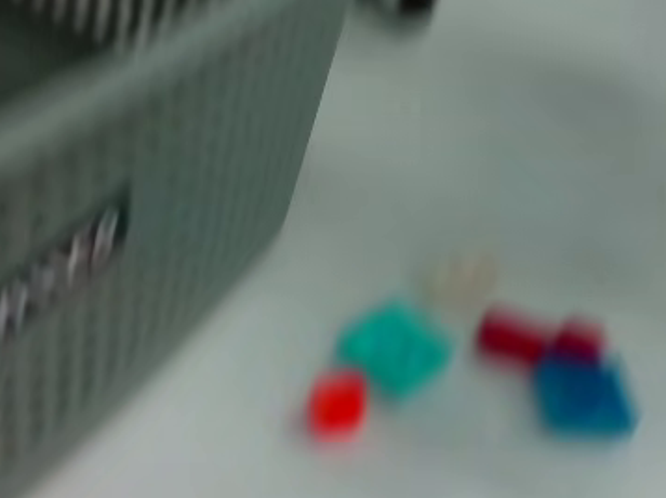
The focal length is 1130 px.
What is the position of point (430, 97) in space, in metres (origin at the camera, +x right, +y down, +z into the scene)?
(0.047, -0.073, 0.549)

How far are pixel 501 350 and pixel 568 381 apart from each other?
0.089 feet

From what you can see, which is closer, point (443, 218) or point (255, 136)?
point (255, 136)

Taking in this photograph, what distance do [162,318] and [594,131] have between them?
28.6 centimetres

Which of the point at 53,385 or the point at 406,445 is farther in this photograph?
the point at 406,445

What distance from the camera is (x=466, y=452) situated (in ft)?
1.276

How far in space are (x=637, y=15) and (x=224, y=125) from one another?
1.340ft

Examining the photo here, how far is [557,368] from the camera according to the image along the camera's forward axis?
1.370 ft

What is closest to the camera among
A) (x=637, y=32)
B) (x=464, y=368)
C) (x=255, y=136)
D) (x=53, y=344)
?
(x=53, y=344)

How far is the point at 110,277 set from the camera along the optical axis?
0.992ft

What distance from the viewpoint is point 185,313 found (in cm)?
36.9

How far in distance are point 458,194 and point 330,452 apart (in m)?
0.162

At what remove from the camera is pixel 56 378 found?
30.5 cm

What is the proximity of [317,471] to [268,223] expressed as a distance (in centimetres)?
9.3

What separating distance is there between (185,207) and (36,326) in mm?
62

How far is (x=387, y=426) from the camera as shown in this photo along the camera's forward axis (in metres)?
0.390

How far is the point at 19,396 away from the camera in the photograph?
291 mm

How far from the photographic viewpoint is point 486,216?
1.606 feet

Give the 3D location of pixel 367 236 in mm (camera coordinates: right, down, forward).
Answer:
(14, -5, 463)

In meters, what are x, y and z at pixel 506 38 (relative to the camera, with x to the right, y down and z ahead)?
(0.093, -0.112, 0.608)

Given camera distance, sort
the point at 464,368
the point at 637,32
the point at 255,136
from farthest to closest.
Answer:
the point at 637,32 → the point at 464,368 → the point at 255,136

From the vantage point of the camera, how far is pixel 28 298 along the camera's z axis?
0.269 metres

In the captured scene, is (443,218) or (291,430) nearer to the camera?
(291,430)
